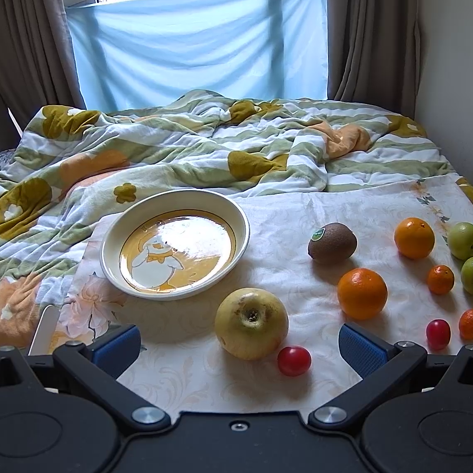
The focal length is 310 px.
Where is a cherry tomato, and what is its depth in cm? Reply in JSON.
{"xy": [294, 360], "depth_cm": 27.4}
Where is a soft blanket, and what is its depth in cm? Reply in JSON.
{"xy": [32, 198], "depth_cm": 83.1}
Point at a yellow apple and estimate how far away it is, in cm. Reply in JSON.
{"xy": [251, 323], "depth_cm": 27.0}
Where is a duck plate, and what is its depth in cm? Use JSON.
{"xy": [175, 243], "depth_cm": 41.1}
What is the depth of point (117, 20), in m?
1.09
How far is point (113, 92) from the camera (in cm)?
137.8
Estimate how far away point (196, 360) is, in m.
0.30
